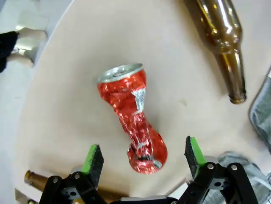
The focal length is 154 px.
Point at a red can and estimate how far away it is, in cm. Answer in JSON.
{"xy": [131, 117], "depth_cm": 14.9}
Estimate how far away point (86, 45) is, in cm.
16.4
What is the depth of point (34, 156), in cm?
21.1
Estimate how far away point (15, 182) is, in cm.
23.4
